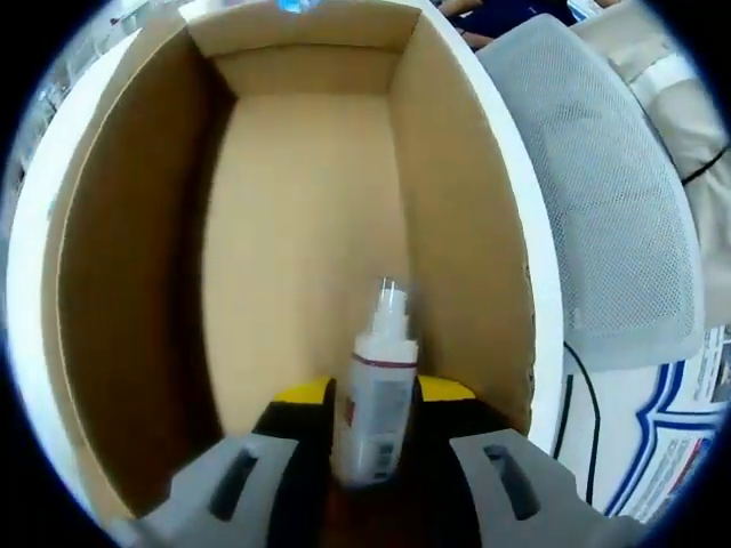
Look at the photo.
point (448, 264)/point (256, 128) closer to camera	Point (448, 264)
small white bottle in view	True
